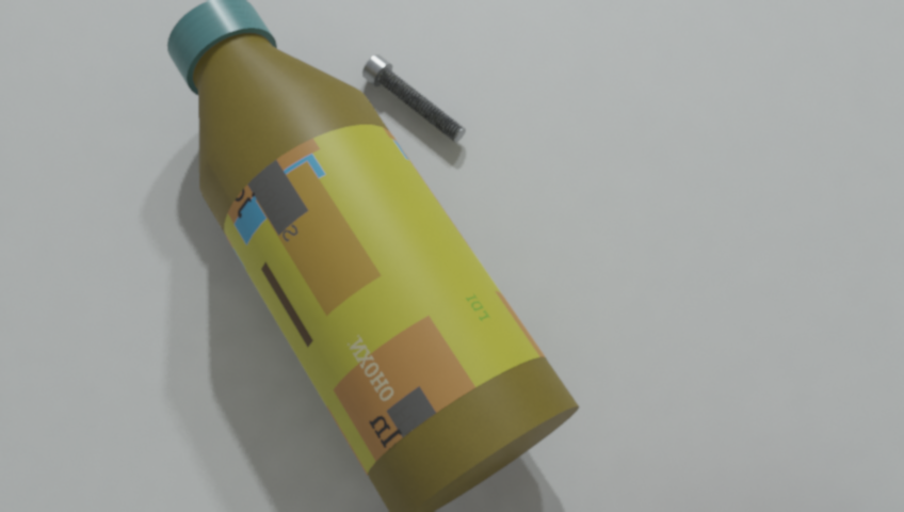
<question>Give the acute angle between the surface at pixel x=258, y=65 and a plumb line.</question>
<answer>About 62 deg.</answer>
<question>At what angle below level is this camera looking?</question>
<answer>About 70 deg.</answer>
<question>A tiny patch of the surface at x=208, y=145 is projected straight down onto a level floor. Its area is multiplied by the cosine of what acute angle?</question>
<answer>About 53 deg.</answer>
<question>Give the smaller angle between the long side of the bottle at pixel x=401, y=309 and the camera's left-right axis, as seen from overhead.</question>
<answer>About 57 deg.</answer>
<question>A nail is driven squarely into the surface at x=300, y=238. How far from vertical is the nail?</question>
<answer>About 25 deg.</answer>
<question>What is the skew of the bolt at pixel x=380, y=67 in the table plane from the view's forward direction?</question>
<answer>About 48 deg.</answer>
